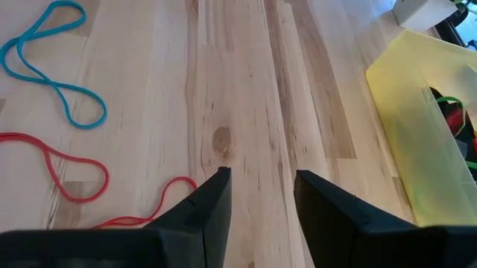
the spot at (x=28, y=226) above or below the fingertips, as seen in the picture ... below
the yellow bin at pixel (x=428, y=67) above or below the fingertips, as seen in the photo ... above
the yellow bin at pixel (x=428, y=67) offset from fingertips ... 25.5 cm right; 2.5 cm up; 26.2 cm forward
